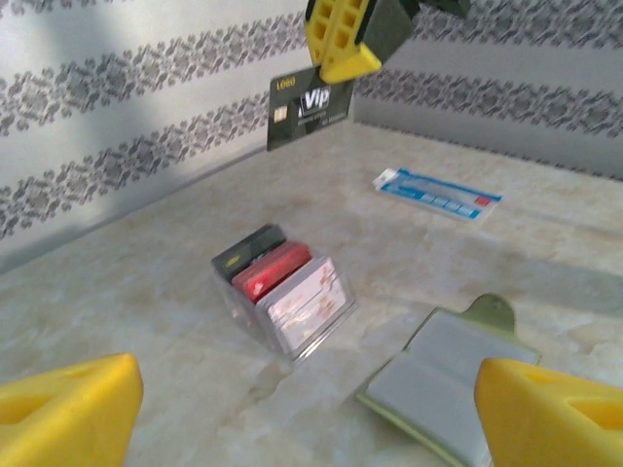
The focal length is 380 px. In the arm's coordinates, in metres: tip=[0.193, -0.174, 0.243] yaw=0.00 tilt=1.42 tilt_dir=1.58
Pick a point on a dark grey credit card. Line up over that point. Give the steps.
Dark grey credit card: at (310, 109)
Where the gripper would land: below the image
Gap right in the image ≈ 0.002 m
Gap up in the image ≈ 0.215 m
Image right, in the arm's axes = (cos(yaw), sin(yaw)) = (cos(0.00), sin(0.00)) = (1.000, 0.000)
Image up, in the arm's axes = (-sin(yaw), cos(yaw)) = (0.000, 1.000)
Move = gap right × image right + gap up × image up = 0.002 × (1.000, 0.000) + 0.215 × (0.000, 1.000) = (0.002, 0.215) m
New position = tip + move = (0.193, -0.174) + (0.002, 0.215) = (0.195, 0.041) m
Length of the move = √(0.002² + 0.215²) = 0.215 m
Already lined up (within 0.02 m)? 0.215 ≥ 0.02, so no
